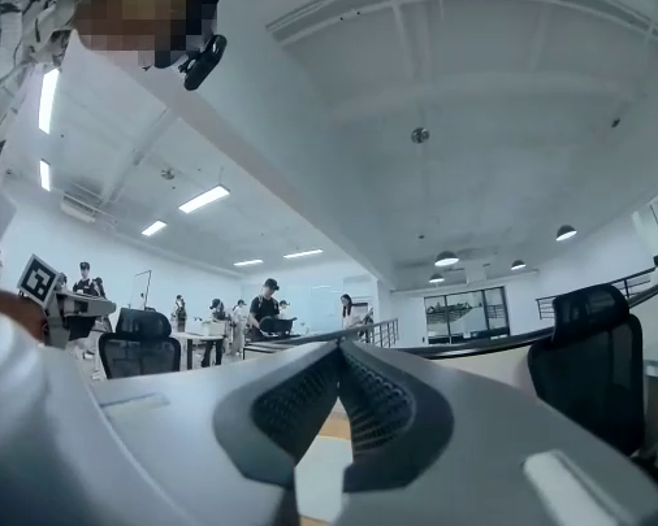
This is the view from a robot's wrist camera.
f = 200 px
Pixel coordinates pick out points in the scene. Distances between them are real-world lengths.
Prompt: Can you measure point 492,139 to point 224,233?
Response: Best guess: 671.2 centimeters.

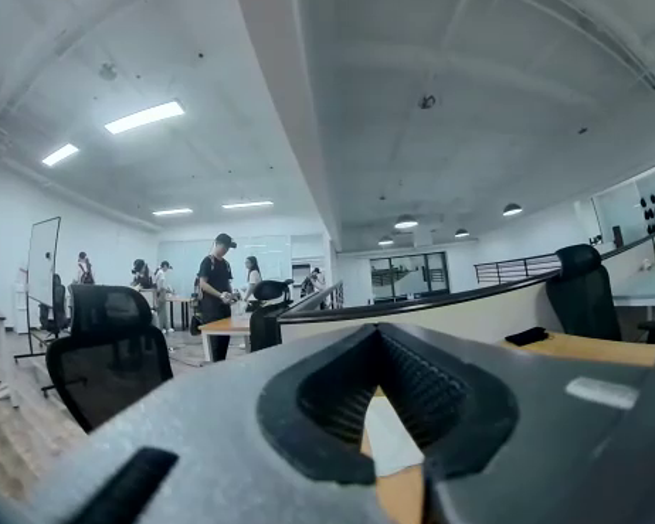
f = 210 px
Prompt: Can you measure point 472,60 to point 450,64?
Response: Best guess: 31.4 centimeters.

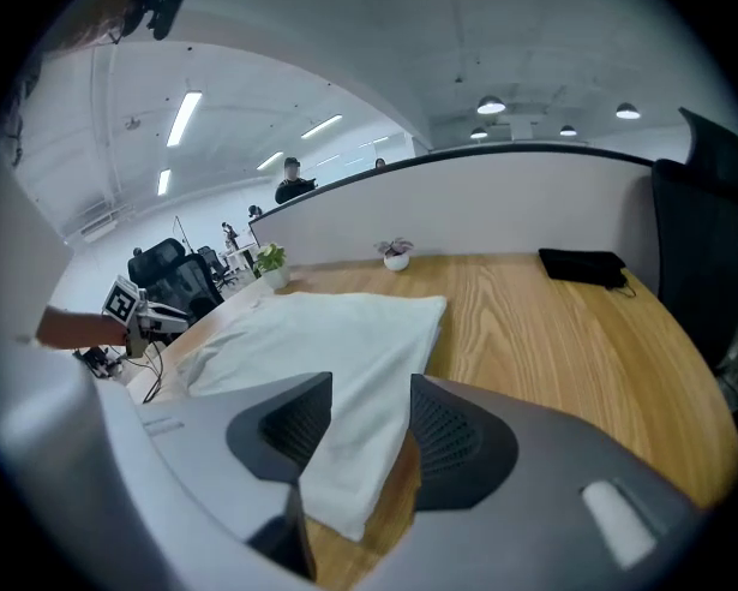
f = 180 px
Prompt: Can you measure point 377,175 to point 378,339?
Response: Best guess: 39.3 centimeters.

